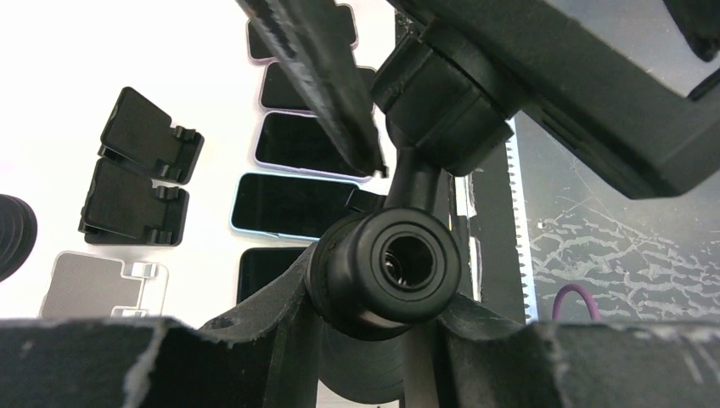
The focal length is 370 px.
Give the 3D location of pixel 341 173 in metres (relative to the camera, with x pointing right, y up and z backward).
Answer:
(-0.029, 0.037, -0.437)

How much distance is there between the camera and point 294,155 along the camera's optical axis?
0.45 meters

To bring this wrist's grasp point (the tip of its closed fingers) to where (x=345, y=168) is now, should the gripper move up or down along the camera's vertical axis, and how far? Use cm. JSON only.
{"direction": "up", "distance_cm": 6.2}

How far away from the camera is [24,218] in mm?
431

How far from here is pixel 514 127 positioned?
0.46 meters

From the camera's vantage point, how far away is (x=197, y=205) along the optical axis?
1.446 ft

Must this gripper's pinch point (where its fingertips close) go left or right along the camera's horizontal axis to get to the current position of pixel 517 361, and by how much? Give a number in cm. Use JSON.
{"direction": "right", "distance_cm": 2.0}

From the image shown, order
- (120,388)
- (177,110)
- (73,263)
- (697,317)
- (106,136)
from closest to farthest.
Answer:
(120,388) < (73,263) < (106,136) < (697,317) < (177,110)

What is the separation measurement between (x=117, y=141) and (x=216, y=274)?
17.3cm

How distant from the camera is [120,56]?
1.673ft

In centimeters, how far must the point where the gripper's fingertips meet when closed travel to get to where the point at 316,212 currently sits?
28.0

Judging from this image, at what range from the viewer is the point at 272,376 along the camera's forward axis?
0.07 meters

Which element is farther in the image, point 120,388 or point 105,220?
point 105,220

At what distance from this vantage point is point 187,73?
0.50m

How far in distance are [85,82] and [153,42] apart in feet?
0.35

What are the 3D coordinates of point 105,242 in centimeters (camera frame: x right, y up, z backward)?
(-30.2, -4.3, -42.2)

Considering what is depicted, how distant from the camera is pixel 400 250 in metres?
0.08

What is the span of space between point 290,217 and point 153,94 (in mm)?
265

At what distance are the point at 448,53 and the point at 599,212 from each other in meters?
0.41

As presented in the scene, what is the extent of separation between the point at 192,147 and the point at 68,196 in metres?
0.16

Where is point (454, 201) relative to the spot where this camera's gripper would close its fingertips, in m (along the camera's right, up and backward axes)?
(0.106, 0.023, -0.282)

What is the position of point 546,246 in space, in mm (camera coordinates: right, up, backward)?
(203, -47, -412)

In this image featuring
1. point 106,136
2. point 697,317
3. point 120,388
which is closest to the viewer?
point 120,388

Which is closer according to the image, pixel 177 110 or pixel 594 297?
pixel 594 297

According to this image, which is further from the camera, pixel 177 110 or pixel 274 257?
pixel 177 110

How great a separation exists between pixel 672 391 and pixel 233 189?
0.46 metres

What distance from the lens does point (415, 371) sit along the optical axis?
0.348 feet
